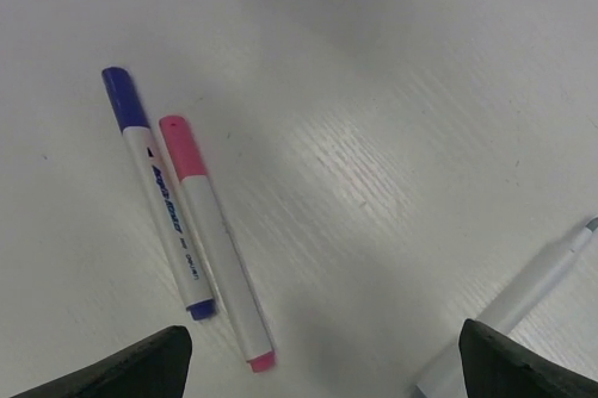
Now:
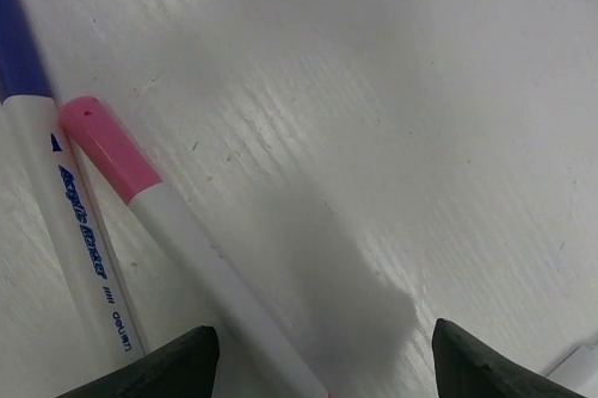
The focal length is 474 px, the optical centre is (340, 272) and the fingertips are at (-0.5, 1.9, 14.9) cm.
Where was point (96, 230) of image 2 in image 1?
[175, 202]
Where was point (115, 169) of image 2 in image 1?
[182, 161]
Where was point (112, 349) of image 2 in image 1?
[187, 277]
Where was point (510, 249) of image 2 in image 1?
[471, 173]
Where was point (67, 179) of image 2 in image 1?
[157, 173]
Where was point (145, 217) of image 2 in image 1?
[187, 195]
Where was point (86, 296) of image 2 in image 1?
[170, 243]
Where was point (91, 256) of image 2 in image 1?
[172, 219]
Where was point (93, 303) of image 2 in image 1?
[174, 248]
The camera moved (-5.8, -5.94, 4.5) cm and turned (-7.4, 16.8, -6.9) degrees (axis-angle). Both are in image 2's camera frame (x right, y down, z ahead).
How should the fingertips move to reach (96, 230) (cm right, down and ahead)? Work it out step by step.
Same point in image 1: (175, 202)
Lens distortion: small
With the camera's turn undone = (175, 202) rotated by (7.4, -16.8, 6.9) degrees = (3, 87)
Parallax in y = 87 − 230 = -143 px
Pixels from centre = 87 − 272 = -185 px
Depth = (focal length × move down − pixels from centre × move ahead) / parallax = (474 × (-5.94) − (-185) × 4.5) / (-143) = (-2815.56 − (-832.5)) / (-143) = -1983.06 / (-143) = 13.9 cm
Right of the camera = (x − centre x) × depth / focal length = (96 − 340) × 13.9 / 474 = -7.2 cm
Down from the camera = (y − centre y) × depth / focal length = (230 − 272) × 13.9 / 474 = -1.2 cm
Offset = (right, down, depth) − fingertips = (-7.2, -1.2, 13.9) − (-0.5, 1.9, 14.9) = (-6.7, -3.1, -1.0) cm
Between the fingers? no
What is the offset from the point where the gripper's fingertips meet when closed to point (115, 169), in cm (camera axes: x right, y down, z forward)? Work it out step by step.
Same point in image 1: (182, 161)
Lens distortion: small
With the camera's turn undone = (182, 161) rotated by (7.4, -16.8, 6.9) degrees = (16, 38)
Parallax in y = 38 − 169 = -131 px
Pixels from centre = 38 − 272 = -234 px
Depth = (focal length × move down − pixels from centre × move ahead) / parallax = (474 × (-5.94) − (-234) × 4.5) / (-131) = (-2815.56 − (-1053)) / (-131) = -1762.56 / (-131) = 13.5 cm
Right of the camera = (x − centre x) × depth / focal length = (115 − 340) × 13.5 / 474 = -6.4 cm
Down from the camera = (y − centre y) × depth / focal length = (169 − 272) × 13.5 / 474 = -2.9 cm
Offset = (right, down, depth) − fingertips = (-6.4, -2.9, 13.5) − (-0.5, 1.9, 14.9) = (-5.9, -4.8, -1.4) cm
Between the fingers? no
